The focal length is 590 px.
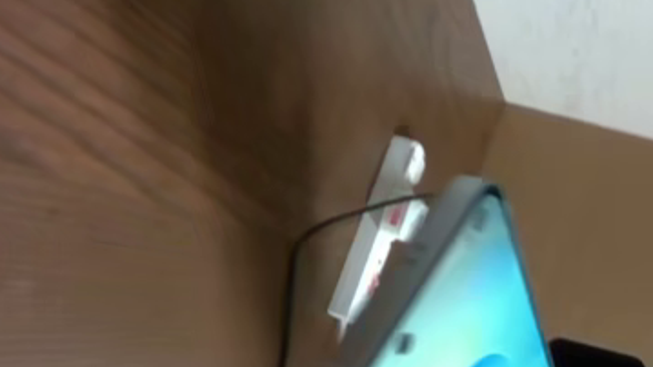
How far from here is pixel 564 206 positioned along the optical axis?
3.192 feet

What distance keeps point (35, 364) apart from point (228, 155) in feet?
0.54

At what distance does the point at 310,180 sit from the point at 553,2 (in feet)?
1.27

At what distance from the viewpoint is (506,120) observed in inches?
41.77

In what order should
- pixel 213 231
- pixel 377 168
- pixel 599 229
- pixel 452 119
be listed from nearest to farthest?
pixel 213 231 → pixel 377 168 → pixel 452 119 → pixel 599 229

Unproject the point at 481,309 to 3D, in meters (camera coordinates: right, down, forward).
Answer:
(0.028, 0.023, 0.102)

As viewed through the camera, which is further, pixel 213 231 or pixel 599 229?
pixel 599 229

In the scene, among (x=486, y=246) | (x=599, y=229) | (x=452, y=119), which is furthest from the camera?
(x=599, y=229)

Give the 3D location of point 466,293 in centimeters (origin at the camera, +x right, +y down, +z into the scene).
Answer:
(2.4, 1.9, 9.7)

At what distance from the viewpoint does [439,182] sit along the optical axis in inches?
34.31

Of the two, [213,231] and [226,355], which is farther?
[226,355]

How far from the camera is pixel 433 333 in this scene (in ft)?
0.30

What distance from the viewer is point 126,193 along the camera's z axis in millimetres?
346

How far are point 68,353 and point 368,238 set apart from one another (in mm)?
353

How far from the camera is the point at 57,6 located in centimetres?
28.0

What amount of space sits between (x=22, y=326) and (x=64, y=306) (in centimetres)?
2.3

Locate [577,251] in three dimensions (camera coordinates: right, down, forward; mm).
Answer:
(425, 115, 944)

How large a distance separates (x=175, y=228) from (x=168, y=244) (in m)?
0.01

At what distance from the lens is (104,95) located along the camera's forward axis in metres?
0.31

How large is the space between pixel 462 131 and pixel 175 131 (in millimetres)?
616

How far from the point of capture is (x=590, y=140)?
984 mm

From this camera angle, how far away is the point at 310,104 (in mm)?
485

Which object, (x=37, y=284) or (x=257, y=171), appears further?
(x=257, y=171)
